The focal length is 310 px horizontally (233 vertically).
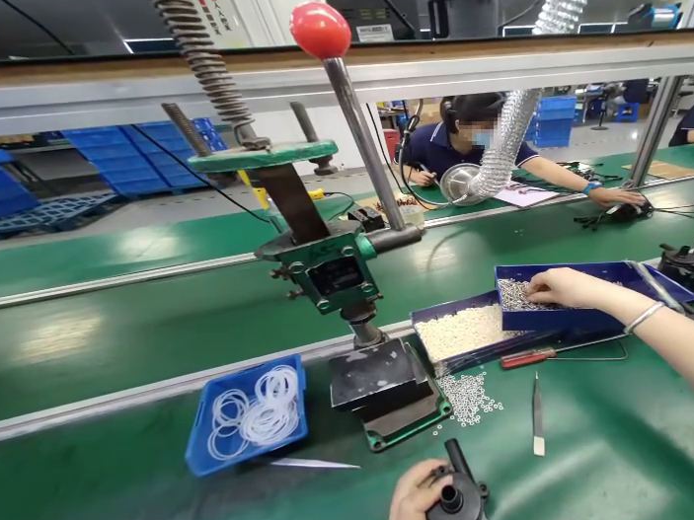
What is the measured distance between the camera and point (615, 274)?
40.9cm

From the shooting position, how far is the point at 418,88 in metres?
0.289

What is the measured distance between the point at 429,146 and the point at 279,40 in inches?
105.15

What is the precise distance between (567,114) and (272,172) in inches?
190.99

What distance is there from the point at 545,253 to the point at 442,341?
492 millimetres

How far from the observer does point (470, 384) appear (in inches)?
16.90

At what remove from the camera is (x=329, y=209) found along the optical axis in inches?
44.42

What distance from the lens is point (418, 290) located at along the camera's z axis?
3.437 feet

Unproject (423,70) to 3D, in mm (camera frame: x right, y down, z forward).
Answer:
(69, -243, 279)

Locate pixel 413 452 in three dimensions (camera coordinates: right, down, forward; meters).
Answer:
(0.081, 0.310, 0.393)

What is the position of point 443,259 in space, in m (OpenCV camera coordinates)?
(0.295, 0.002, 0.944)

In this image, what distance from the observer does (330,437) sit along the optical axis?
446mm

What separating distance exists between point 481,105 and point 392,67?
2.517ft

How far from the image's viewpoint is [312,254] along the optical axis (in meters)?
0.248

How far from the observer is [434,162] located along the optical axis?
116.0 centimetres

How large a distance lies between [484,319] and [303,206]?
0.413m

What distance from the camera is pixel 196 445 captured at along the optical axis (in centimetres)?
44.9

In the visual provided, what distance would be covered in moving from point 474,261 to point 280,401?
2.085 ft
